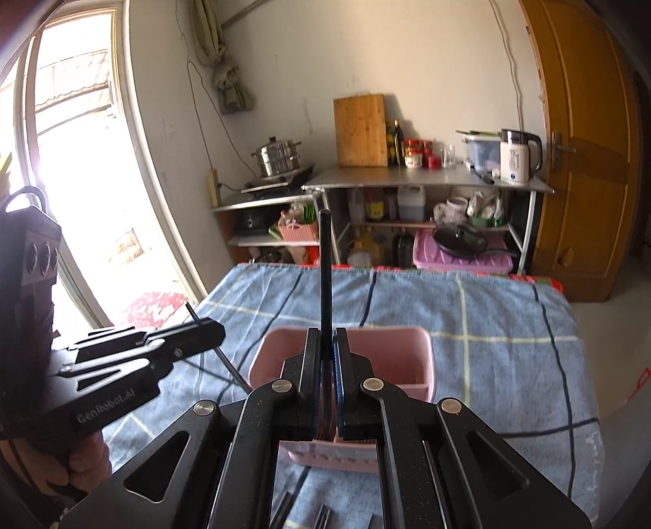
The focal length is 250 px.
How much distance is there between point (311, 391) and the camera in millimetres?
79

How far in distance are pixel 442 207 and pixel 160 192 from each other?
158.3cm

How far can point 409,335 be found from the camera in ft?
0.667

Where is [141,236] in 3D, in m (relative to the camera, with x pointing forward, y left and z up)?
(3.098, 2.831, 0.568)

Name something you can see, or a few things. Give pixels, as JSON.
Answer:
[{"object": "dark slender utensil", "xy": [326, 277]}]

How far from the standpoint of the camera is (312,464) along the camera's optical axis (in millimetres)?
225

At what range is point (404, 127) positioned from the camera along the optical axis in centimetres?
121.8

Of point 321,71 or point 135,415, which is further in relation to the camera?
point 321,71

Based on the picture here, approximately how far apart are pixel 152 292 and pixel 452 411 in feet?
8.922

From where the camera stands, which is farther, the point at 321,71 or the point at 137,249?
the point at 137,249

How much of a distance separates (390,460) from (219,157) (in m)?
1.715

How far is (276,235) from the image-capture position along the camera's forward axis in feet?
4.680

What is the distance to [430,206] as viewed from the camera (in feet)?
4.494

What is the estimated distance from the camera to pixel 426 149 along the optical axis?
120.1 centimetres

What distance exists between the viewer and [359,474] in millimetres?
207

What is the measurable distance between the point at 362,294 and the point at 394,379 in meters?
0.245

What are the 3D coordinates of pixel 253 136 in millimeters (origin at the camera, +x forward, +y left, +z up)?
(1553, 504, 975)

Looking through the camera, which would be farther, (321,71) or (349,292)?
(321,71)
